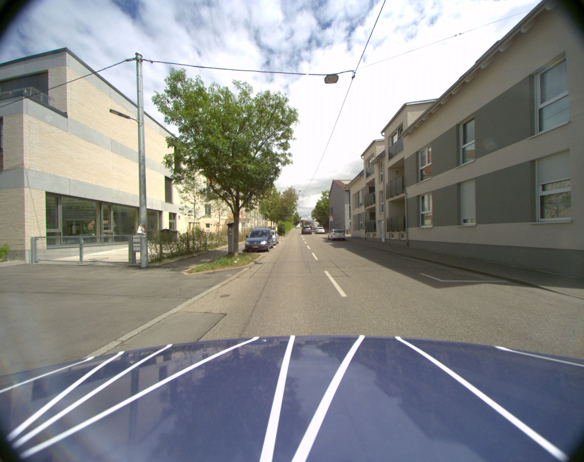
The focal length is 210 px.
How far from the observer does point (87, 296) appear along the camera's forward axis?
5.43m

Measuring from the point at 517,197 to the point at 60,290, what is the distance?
15195 mm

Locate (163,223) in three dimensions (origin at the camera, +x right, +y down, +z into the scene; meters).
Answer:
(-12.57, -0.92, 19.82)

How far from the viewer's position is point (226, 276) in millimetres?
7489

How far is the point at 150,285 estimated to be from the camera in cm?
650

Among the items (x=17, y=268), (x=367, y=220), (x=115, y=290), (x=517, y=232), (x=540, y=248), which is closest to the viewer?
(x=115, y=290)

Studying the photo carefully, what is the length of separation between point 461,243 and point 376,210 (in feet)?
35.9

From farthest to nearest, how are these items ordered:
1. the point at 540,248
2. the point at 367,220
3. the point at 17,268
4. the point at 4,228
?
the point at 367,220 > the point at 4,228 > the point at 17,268 > the point at 540,248

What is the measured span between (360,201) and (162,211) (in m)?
22.3

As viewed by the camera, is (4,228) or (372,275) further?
(4,228)

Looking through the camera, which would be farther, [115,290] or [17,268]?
[17,268]

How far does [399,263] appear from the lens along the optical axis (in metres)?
10.1

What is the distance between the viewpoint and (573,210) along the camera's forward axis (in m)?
5.89

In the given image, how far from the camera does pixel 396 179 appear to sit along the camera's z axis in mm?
17682

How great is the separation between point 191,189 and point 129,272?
23.6ft

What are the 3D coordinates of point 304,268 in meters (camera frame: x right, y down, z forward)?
(0.53, 1.55, 9.12)

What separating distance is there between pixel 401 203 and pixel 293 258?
11590 mm

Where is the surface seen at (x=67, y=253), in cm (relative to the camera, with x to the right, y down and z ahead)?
(-1260, 114, 1144)

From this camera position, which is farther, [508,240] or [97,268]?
[97,268]

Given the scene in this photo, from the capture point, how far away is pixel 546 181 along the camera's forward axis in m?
6.70

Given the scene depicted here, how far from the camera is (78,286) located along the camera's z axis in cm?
637

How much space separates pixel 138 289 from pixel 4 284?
4.83 m

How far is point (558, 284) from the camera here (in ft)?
19.2
